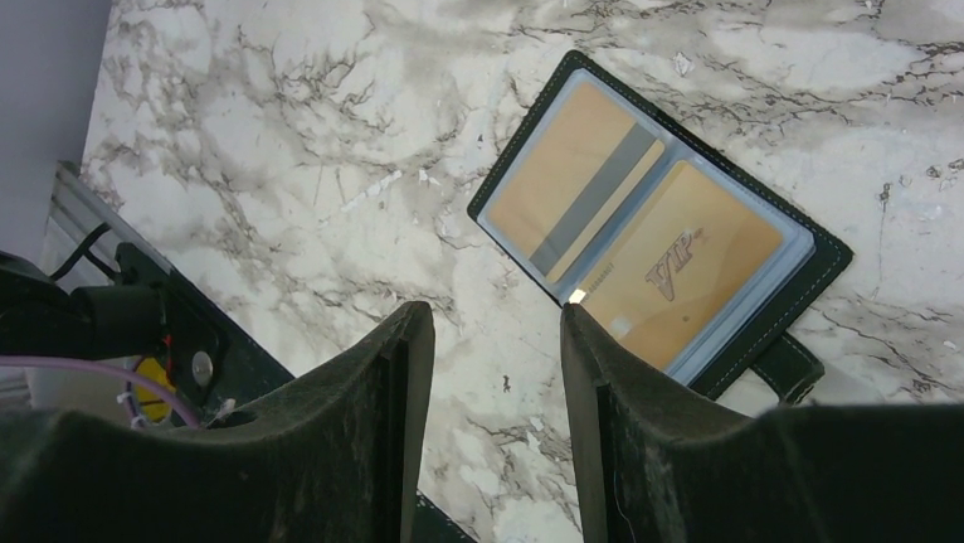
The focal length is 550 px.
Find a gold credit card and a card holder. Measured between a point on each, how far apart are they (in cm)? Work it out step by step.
Gold credit card: pixel (694, 246), depth ≈ 23.3 cm
Card holder: pixel (564, 184), depth ≈ 26.6 cm
Offset in the image plane ≈ 6.0 cm
Depth offset = 26.6 - 23.3 = 3.3 cm
Straight-line distance = sqrt(offset in the image plane^2 + depth offset^2) = sqrt(6.0^2 + 3.3^2) = 6.8 cm
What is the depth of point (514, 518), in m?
0.292
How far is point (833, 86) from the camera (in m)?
0.214
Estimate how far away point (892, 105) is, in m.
0.204
